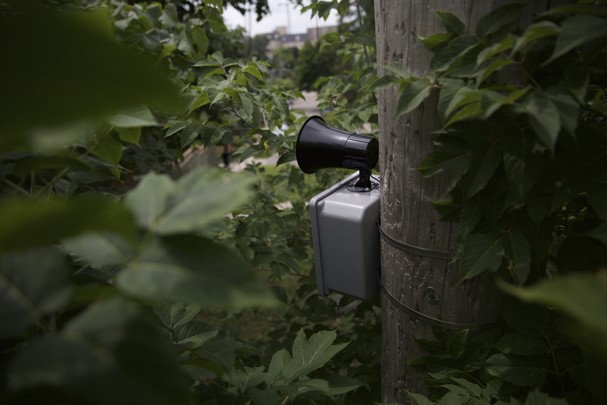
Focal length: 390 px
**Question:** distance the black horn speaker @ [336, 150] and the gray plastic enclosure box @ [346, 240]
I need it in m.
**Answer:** The distance is about 0.202m.

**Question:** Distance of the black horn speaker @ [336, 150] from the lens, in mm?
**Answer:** Somewhere near 871mm.

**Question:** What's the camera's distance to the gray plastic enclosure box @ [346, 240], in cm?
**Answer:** The depth is 81.6cm.

